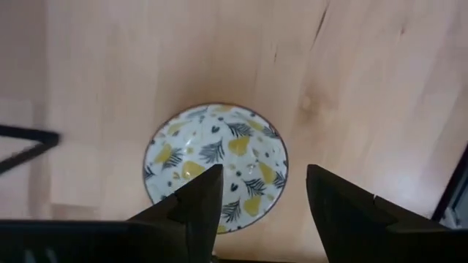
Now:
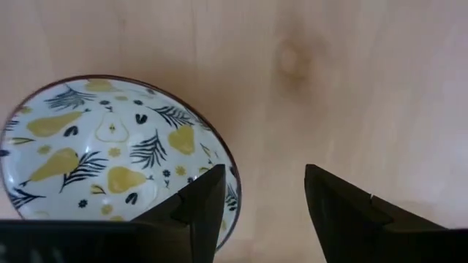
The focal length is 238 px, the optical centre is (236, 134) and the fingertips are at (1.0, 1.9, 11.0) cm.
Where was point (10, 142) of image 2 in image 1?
[158, 135]
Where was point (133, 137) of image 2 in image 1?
[204, 141]
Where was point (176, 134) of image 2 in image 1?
[235, 141]
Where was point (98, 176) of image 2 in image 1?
[177, 166]
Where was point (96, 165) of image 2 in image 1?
[177, 158]
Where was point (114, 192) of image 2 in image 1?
[185, 178]
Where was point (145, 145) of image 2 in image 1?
[211, 147]
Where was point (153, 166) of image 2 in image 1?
[212, 162]
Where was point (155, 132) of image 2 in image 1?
[220, 139]
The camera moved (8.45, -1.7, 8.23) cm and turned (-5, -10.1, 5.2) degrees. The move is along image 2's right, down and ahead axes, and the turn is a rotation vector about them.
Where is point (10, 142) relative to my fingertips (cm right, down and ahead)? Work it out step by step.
Same point in image 1: (158, 135)
Lens distortion: small
Without the rotation = (158, 135) rotated by (5, 10.1, -5.2) degrees = (202, 119)
Parallax in x = 202 - 10 = 192 px
Pixels from centre = 202 - 236 = -34 px
Depth = (focal length * move right - pixels from centre * move ahead) / parallax = (238 * 8.45 - (-34) * 8.23) / 192 = (2011.1 - (-279.82)) / 192 = 2290.92 / 192 = 11.9 cm
Right of the camera = (x - centre x) * depth / focal length = (10 - 236) * 11.9 / 238 = -11.3 cm
Down from the camera = (y - centre y) * depth / focal length = (142 - 134) * 11.9 / 238 = 0.4 cm
Offset = (right, down, depth) - fingertips = (-11.3, 0.4, 11.9) - (1.0, 1.9, 11.0) = (-12.3, -1.5, 0.9) cm
Between the fingers? no
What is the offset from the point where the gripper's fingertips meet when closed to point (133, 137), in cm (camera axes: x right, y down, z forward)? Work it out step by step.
Same point in image 1: (204, 141)
Lens distortion: small
Without the rotation = (204, 141) rotated by (5, 10.1, -5.2) degrees = (246, 121)
Parallax in x = 246 - 133 = 113 px
Pixels from centre = 246 - 236 = 10 px
Depth = (focal length * move right - pixels from centre * move ahead) / parallax = (238 * 8.45 - 10 * 8.23) / 113 = (2011.1 - 82.3) / 113 = 1928.8 / 113 = 17.1 cm
Right of the camera = (x - centre x) * depth / focal length = (133 - 236) * 17.1 / 238 = -7.4 cm
Down from the camera = (y - centre y) * depth / focal length = (137 - 134) * 17.1 / 238 = 0.2 cm
Offset = (right, down, depth) - fingertips = (-7.4, 0.2, 17.1) - (1.0, 1.9, 11.0) = (-8.4, -1.7, 6.1) cm
Between the fingers? no
